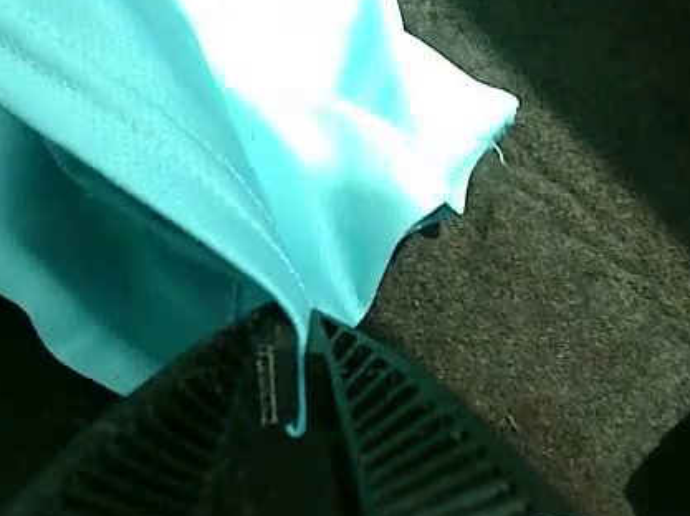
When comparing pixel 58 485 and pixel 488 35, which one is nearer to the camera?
pixel 58 485

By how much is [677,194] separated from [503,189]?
2.21 inches

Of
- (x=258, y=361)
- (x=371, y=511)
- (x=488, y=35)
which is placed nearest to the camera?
(x=371, y=511)

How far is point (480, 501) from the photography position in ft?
0.296

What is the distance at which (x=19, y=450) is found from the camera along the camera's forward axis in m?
0.239

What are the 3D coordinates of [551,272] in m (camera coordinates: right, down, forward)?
(0.066, 0.004, 0.242)

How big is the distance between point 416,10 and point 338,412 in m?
0.152

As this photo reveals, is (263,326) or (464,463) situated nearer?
(464,463)

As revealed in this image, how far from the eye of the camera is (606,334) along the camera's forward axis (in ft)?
0.815

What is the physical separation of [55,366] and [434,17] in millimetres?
158

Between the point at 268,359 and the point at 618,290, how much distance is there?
158 millimetres

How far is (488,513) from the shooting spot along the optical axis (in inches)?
3.47

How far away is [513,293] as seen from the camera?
0.242 m

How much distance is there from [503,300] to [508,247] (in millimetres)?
17

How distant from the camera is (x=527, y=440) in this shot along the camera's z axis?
253mm

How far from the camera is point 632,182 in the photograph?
23.9 centimetres

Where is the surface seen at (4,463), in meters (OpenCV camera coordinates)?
(-0.107, 0.064, 0.239)

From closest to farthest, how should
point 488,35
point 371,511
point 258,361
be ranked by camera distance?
point 371,511 → point 258,361 → point 488,35

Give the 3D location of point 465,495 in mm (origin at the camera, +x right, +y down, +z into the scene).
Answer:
(14, 28, 91)

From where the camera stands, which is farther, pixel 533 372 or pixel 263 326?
pixel 533 372

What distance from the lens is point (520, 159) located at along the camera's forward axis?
23.3cm

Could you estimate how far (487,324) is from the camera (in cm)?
24.4

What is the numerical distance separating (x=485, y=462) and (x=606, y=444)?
17.8cm
